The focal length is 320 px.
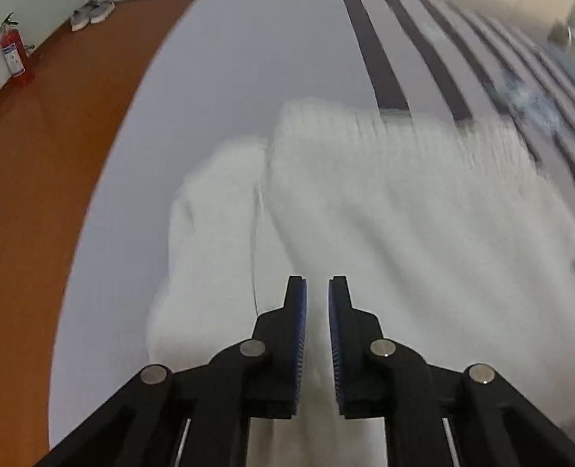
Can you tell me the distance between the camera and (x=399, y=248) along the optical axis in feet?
0.633

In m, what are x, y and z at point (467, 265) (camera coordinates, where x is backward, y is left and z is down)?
(-0.189, -0.118, 0.024)

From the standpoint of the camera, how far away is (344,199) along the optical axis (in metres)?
0.204

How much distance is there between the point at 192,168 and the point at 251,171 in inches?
4.34

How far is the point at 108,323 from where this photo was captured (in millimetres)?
208

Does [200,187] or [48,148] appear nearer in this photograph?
[200,187]

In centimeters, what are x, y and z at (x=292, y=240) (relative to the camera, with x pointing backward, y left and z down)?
(-18.5, -0.3, 0.4)

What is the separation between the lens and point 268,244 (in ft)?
0.594

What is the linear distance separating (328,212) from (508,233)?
142 millimetres

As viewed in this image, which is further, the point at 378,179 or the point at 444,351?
the point at 378,179

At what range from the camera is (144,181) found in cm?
27.8

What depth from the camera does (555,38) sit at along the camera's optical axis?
100.1 centimetres

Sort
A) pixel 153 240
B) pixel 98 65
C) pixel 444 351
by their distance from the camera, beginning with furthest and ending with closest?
pixel 98 65 > pixel 153 240 > pixel 444 351

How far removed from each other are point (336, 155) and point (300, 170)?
0.031 metres

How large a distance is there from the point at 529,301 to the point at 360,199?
14.3 centimetres

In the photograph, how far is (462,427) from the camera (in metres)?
0.056

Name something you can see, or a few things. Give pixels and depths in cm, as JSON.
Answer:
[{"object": "striped bed", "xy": [241, 67], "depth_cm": 37.4}, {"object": "folded white garment", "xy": [408, 233], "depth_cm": 19.8}]

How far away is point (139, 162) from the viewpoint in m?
0.289
